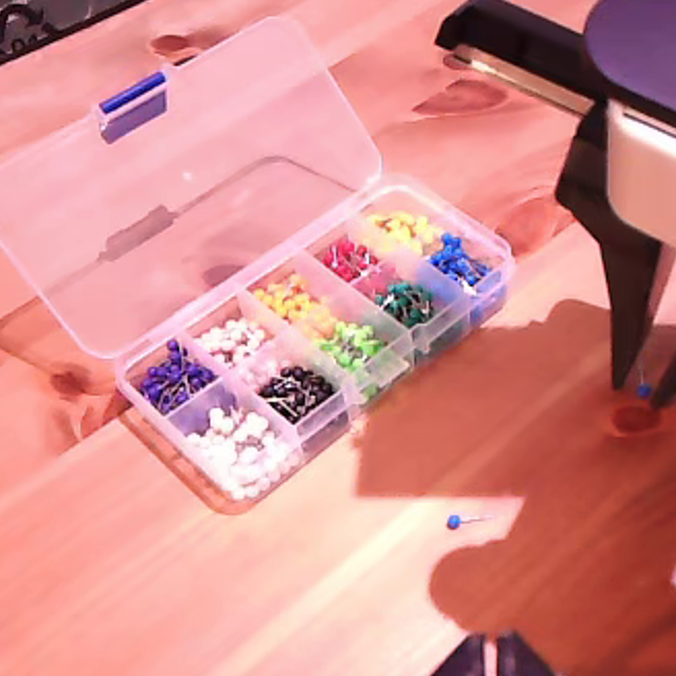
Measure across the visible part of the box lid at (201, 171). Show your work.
Physical size ~ 13.0 cm
Opposite edges: (30, 279), (336, 88)
Size in the image = sqrt((336 - 30)**2 + (279 - 88)**2) = 361 px
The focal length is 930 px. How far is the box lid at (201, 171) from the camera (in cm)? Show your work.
Distance = focal length * physical size / size in the image = 930 * 13.0 / 361 = 33.5 cm
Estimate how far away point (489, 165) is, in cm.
36.8
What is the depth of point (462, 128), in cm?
38.1
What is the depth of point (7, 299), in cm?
33.6
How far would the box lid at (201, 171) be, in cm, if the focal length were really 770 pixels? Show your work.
Distance = focal length * physical size / size in the image = 770 * 13.0 / 361 = 27.7 cm
